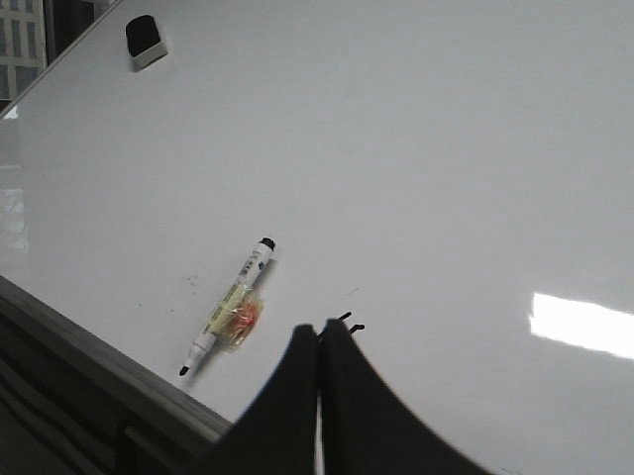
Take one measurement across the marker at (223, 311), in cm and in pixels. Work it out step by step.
Actual span ~ 13.2 cm
Edge pixels: (182, 375), (271, 239)
Span in the image = sqrt((271 - 182)**2 + (375 - 239)**2) = 163 px
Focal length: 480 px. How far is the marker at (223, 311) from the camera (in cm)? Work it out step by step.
Distance = focal length * actual span / span in the image = 480 * 13.2 / 163 = 38.9 cm
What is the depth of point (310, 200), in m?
0.466
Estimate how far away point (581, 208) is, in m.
0.360
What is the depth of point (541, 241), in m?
0.356
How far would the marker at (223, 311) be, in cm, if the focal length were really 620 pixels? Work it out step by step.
Distance = focal length * actual span / span in the image = 620 * 13.2 / 163 = 50.2 cm
